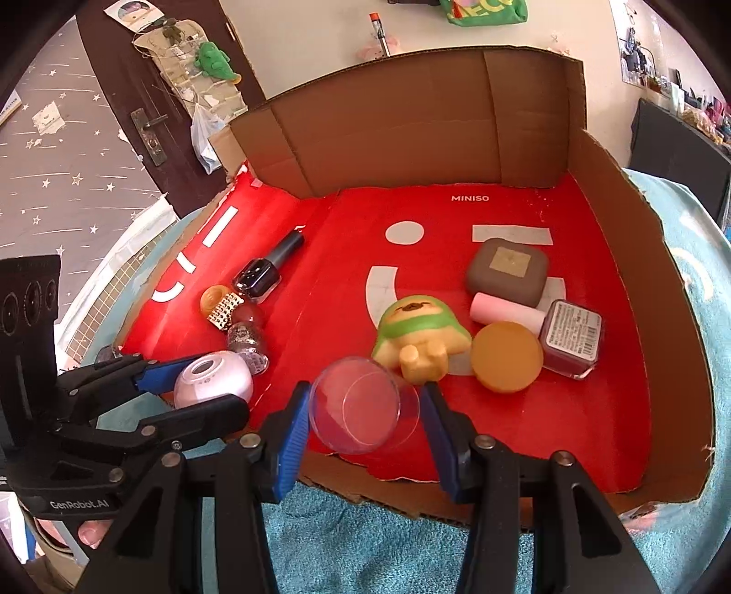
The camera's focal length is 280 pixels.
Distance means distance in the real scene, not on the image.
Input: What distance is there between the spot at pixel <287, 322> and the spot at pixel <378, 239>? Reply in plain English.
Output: It's about 100 mm.
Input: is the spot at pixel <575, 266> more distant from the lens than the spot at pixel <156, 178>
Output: no
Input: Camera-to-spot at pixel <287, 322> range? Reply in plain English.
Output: 197 mm or so.
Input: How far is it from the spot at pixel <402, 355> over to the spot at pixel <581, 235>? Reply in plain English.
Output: Roughly 165 mm in a straight line.
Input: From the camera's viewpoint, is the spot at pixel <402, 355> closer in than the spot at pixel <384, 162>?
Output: yes
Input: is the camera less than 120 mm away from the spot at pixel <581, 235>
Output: no
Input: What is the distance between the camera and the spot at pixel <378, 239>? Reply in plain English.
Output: Roughly 226 mm.
